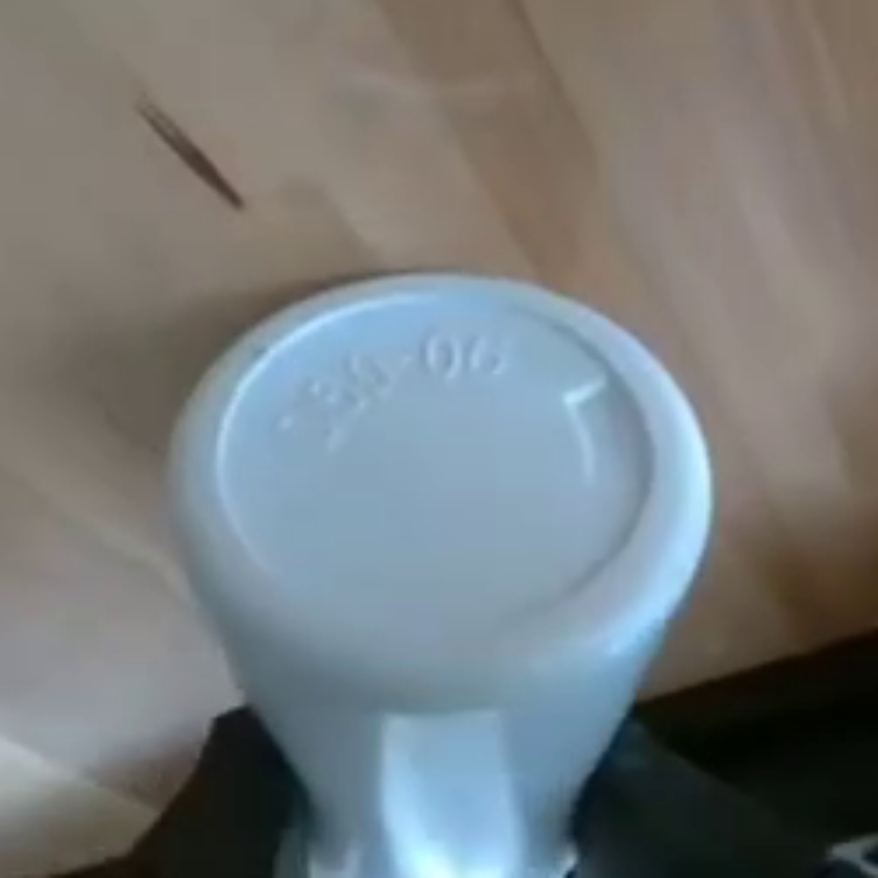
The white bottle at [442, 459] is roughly 1.4 inches across.
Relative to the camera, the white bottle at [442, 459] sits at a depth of 3.3 inches.
